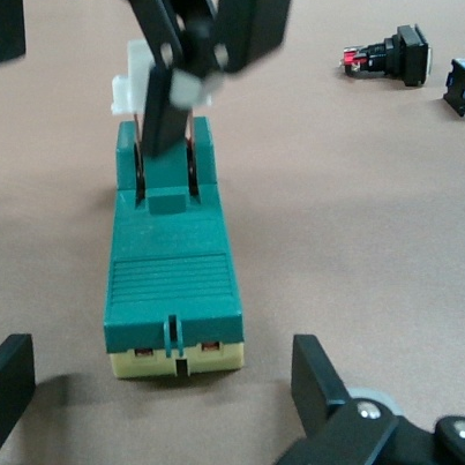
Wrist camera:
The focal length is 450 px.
How far sideways must you move the gripper to be aligned with the load switch at pixel [170, 257]? (Unit: millimetres)
3mm right
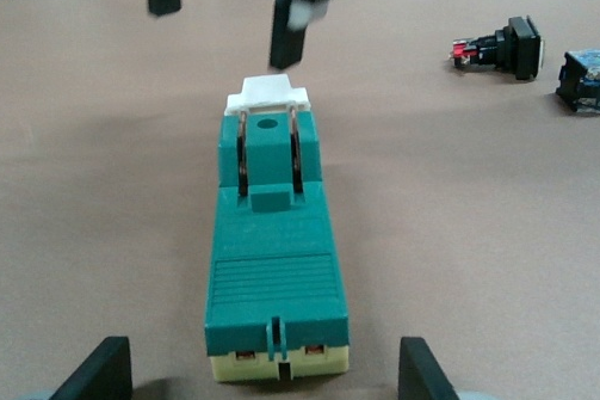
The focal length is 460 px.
How far sideways must you move the gripper to be aligned with the load switch? (Unit: millimetres)
3mm right
